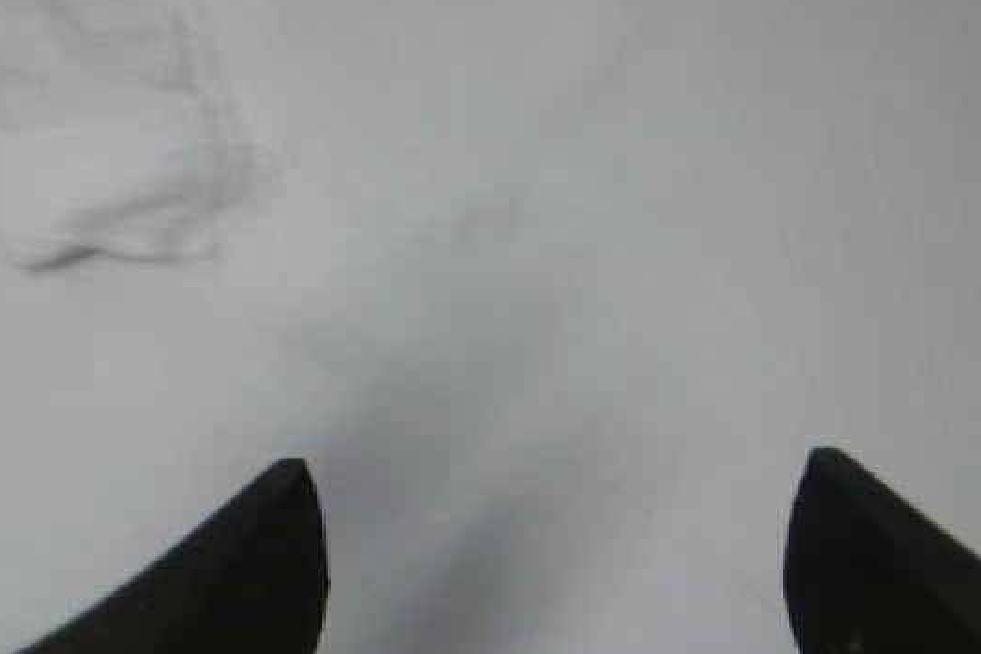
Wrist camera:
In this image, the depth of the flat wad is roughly 28.6 cm.
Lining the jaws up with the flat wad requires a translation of 13.9 cm left and 1.6 cm up.
